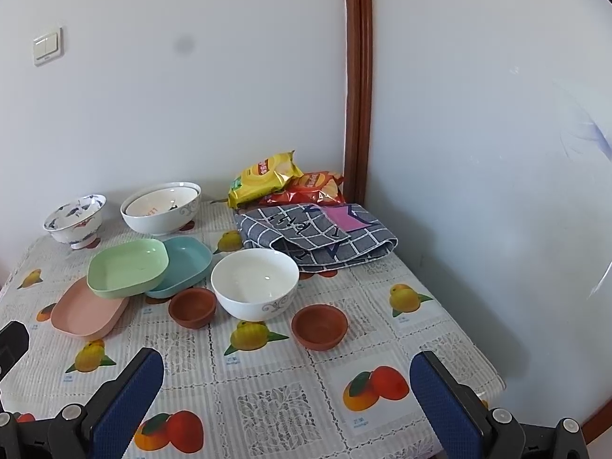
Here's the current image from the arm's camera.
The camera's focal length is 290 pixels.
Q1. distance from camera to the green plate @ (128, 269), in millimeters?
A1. Estimated at 451 millimeters.

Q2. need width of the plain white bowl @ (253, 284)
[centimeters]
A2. 11.7 centimeters or so.

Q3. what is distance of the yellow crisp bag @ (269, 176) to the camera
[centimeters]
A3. Estimated at 62.7 centimeters.

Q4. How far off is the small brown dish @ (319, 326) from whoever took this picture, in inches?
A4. Roughly 14.8 inches.

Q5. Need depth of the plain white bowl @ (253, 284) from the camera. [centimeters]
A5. About 43.2 centimeters.

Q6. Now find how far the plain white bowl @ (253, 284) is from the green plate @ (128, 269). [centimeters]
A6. Around 22.7 centimeters.

